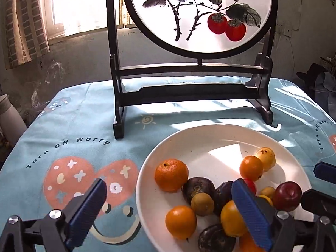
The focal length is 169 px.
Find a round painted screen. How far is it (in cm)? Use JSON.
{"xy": [195, 5], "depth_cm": 24.8}
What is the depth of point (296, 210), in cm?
17.1
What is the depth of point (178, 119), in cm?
35.1
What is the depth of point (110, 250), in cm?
15.6
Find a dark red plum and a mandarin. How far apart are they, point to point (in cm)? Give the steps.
Dark red plum: pixel (287, 196), depth: about 14.8 cm
Mandarin: pixel (171, 175), depth: about 20.5 cm
Gap across the image: about 13.4 cm
Depth gap = 20.5 - 14.8 = 5.7 cm
Distance = sqrt(gap across the image^2 + depth gap^2) = sqrt(13.4^2 + 5.7^2) = 14.6 cm
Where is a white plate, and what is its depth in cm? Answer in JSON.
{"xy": [212, 139], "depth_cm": 28.9}
